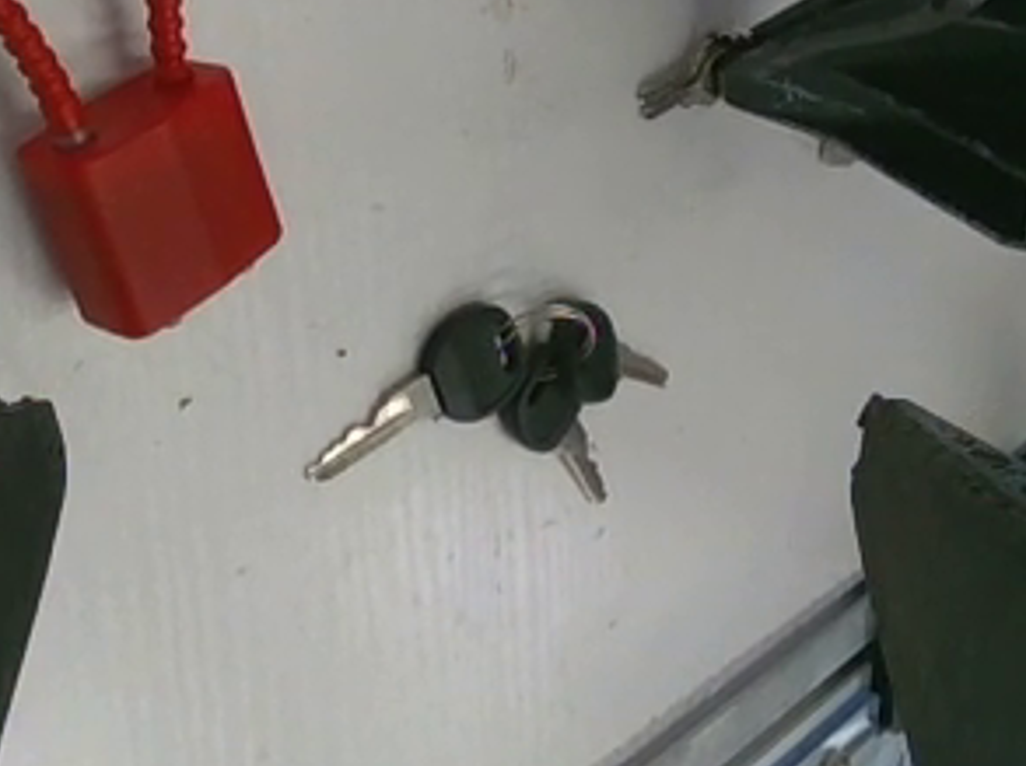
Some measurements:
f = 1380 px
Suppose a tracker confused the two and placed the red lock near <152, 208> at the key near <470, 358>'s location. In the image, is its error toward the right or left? Right.
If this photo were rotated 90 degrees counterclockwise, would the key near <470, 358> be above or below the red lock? Above.
